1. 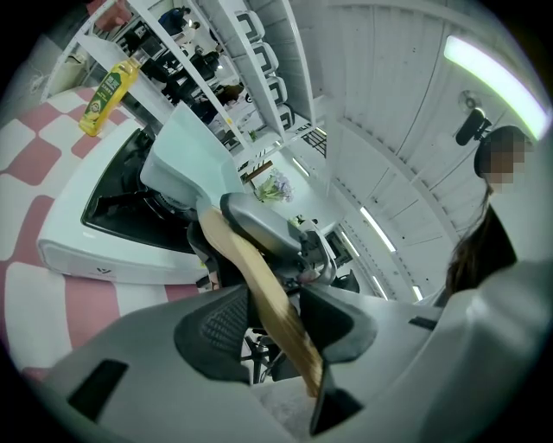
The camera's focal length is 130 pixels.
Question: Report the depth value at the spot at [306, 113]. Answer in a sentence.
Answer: The spot at [306, 113] is at a depth of 4.3 feet.

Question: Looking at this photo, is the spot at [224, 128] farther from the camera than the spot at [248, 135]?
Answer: yes

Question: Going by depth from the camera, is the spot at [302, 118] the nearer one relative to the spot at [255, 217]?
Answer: no

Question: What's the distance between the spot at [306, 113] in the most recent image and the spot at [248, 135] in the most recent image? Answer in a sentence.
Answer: The real-world distance between the spot at [306, 113] in the most recent image and the spot at [248, 135] in the most recent image is approximately 2.5 feet.

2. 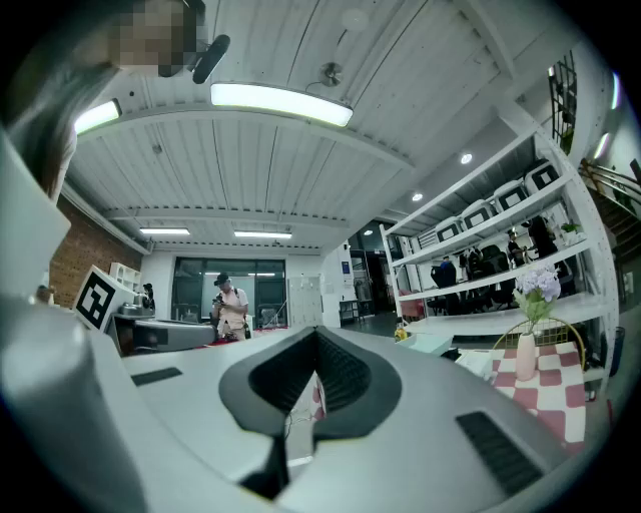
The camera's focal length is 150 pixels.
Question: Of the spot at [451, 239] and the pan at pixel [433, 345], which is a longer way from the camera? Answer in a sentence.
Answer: Between the spot at [451, 239] and the pan at pixel [433, 345], the one lying at greater depth is the spot at [451, 239].

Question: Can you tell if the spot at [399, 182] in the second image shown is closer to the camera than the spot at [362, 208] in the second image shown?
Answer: yes

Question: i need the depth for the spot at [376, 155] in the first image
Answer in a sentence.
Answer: The camera depth at the spot at [376, 155] in the first image is 6.3 feet.

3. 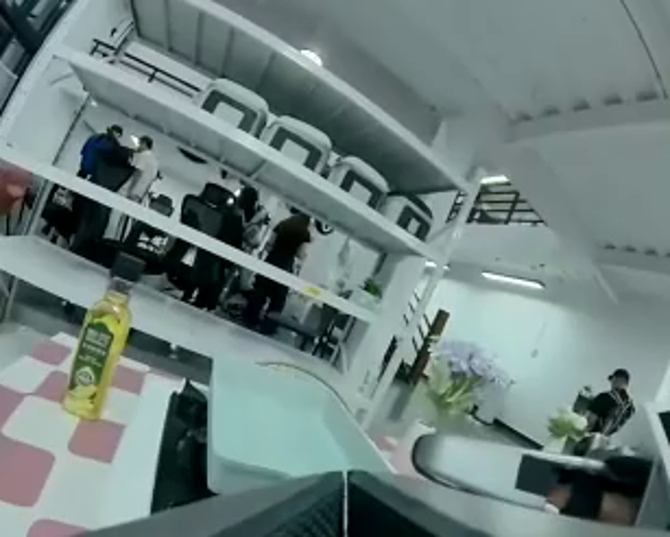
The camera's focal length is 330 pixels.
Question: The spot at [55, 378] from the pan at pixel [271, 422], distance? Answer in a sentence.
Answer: distance from the spot at [55, 378] to the pan at pixel [271, 422] is roughly 1.1 feet

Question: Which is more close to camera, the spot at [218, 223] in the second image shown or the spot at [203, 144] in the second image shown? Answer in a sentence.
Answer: Weighing the spot at [218, 223] in the second image shown against the spot at [203, 144] in the second image shown for camera distance, the nearer is the spot at [203, 144] in the second image shown.

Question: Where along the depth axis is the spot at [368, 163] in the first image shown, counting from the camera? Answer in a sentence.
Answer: Looking through the camera, the spot at [368, 163] in the first image shown is about 7.3 feet away.

